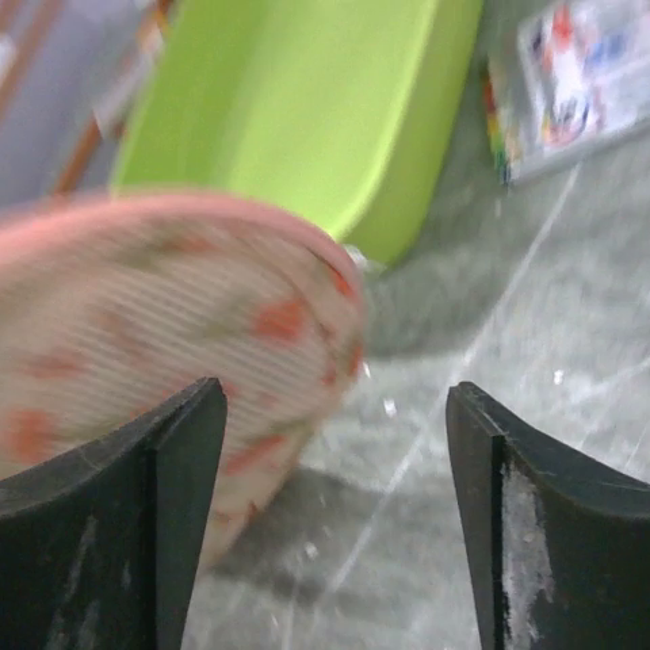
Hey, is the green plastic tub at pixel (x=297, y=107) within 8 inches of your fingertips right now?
no
